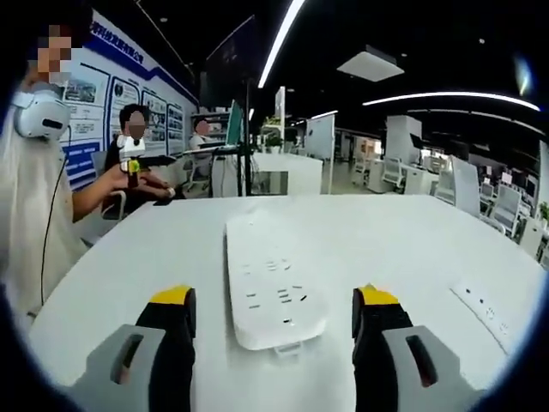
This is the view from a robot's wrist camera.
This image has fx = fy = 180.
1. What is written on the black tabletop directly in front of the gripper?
The tabletop is white, not black.
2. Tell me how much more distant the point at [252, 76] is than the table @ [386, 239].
Around 42.7 centimetres, I think.
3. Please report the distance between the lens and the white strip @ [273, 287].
About 13.9 centimetres from the camera.
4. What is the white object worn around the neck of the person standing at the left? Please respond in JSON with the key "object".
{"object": "headphones"}
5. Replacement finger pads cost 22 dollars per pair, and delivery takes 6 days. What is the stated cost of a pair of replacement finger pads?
A pair of replacement finger pads costs 22 dollars.
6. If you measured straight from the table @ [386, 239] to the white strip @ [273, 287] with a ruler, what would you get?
The distance is about 25.7 centimetres.
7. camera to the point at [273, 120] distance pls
Somewhere near 311.0 centimetres.
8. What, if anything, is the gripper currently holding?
Nothing; it is empty.
